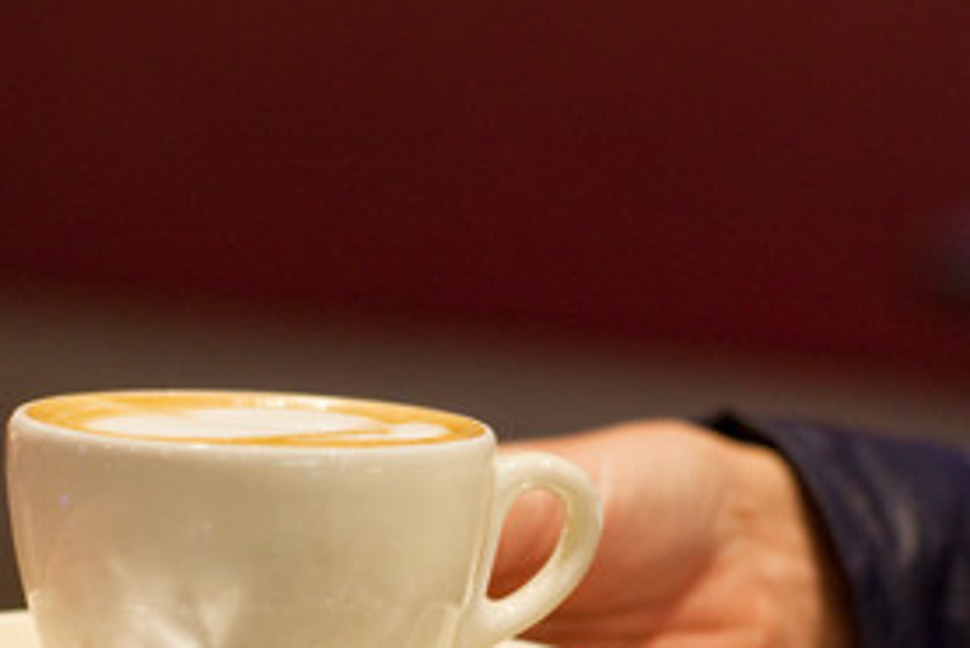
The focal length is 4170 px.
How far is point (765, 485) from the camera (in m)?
1.04
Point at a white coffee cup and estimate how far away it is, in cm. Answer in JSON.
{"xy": [274, 558], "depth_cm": 83.6}
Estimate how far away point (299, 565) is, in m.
0.84
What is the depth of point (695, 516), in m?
1.03
